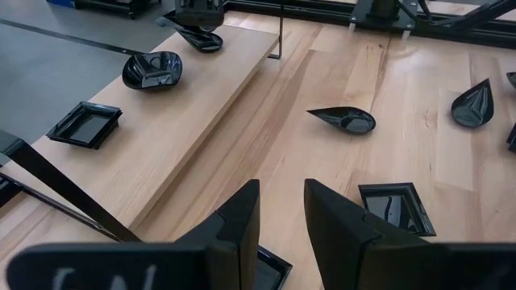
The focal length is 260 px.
**If the wrist turned the camera toward the square plate at (86, 125), would it be turning right or left?**
left

**To turn away from the square plate at (86, 125), should the wrist camera pan left or right?**
right

